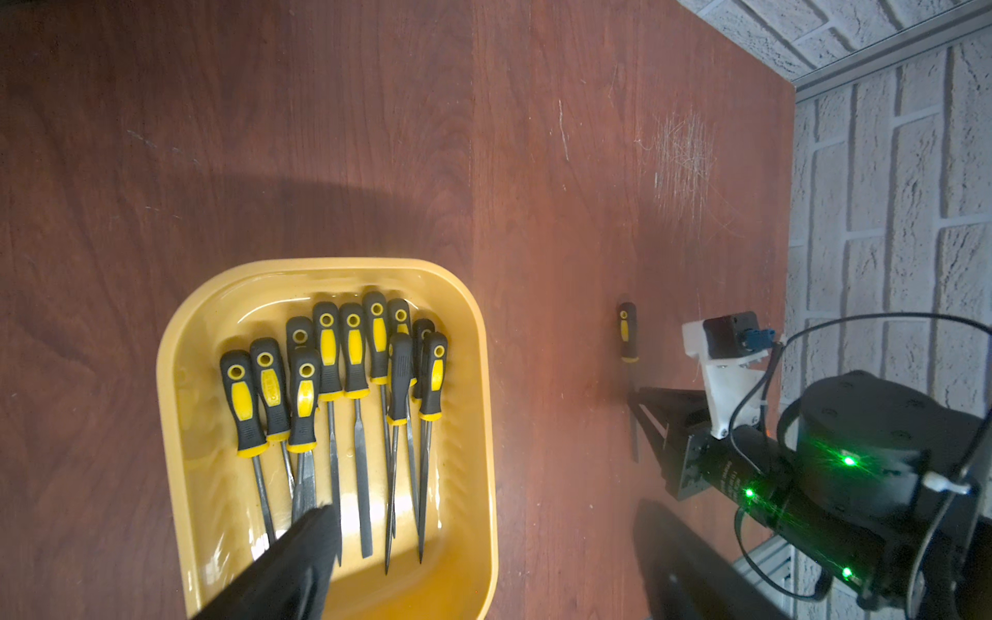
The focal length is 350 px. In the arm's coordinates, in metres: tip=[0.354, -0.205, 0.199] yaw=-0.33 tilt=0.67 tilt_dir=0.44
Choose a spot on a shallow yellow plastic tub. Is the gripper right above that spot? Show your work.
Shallow yellow plastic tub: at (163, 387)
Going straight down, the gripper lands at: (367, 390)
Gap right in the picture ~ -0.097 m
Gap up in the picture ~ 0.021 m
Picture right, in the arm's axes = (cos(yaw), sin(yaw)) = (cos(-0.33), sin(-0.33)) = (0.946, -0.324)
Picture up, in the arm's axes = (-sin(yaw), cos(yaw)) = (0.324, 0.946)
Move = gap right * picture right + gap up * picture up = -0.097 * (0.946, -0.324) + 0.021 * (0.324, 0.946) = (-0.085, 0.051) m
Target = tip + move = (0.354, -0.205) + (-0.085, 0.051) = (0.269, -0.154) m
Length of the move = sqrt((-0.085)**2 + 0.051**2) = 0.099 m
Lined up (within 0.02 m)? 0.099 >= 0.02, so no
